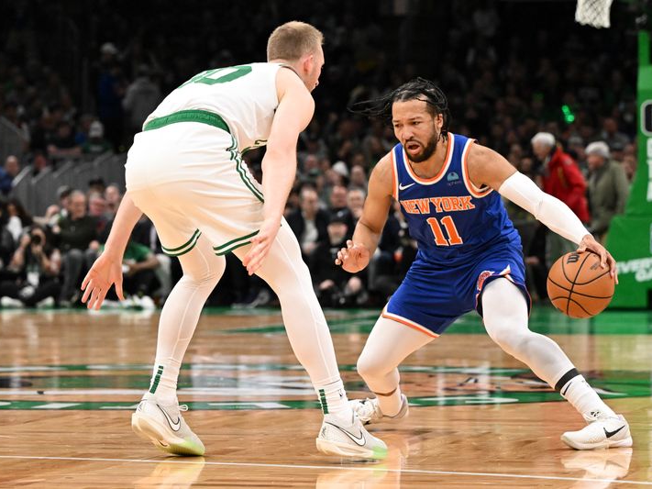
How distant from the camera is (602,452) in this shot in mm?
5200

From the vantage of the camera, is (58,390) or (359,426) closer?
(359,426)

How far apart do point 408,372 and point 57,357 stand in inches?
109

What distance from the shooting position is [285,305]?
16.7ft

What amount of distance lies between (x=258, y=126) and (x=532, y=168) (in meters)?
11.3

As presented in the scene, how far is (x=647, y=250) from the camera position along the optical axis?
14.3 metres

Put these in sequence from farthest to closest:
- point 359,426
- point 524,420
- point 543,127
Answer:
point 543,127 > point 524,420 > point 359,426

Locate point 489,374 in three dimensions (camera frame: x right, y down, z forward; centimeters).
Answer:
(104, 83, 815)

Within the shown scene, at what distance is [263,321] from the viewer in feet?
44.1

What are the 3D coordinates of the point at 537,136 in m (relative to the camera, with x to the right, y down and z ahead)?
(2.53, -1.29, 15.31)

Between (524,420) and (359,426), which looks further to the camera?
(524,420)

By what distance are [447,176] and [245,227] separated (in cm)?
114

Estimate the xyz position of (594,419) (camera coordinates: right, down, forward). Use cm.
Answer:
(113, 74, 539)

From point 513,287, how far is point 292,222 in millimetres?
10245

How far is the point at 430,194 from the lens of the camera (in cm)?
575

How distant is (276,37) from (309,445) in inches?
67.4

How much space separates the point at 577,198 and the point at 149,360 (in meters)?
7.12

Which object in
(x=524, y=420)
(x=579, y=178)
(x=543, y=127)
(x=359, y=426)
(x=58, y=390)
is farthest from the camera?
(x=543, y=127)

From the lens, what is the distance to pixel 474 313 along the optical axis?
49.1 feet

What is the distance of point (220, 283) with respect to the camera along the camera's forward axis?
16546 millimetres

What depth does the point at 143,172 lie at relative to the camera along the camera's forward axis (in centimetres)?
507

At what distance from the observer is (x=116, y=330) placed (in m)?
12.2

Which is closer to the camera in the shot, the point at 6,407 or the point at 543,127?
the point at 6,407
